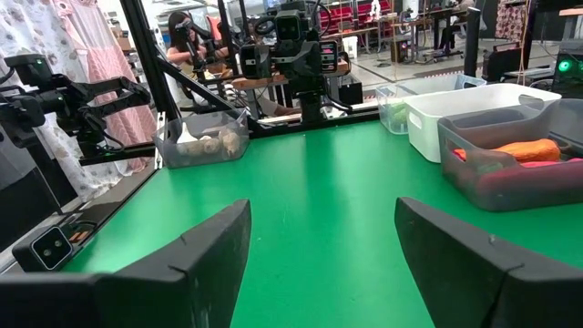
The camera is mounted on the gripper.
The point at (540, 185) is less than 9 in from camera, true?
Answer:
no
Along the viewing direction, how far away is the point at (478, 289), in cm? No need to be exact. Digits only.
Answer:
7
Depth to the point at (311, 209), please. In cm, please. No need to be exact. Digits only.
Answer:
42
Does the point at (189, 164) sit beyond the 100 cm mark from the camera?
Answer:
no
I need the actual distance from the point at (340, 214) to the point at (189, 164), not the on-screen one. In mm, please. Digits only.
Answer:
433
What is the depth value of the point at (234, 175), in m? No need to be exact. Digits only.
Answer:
0.59
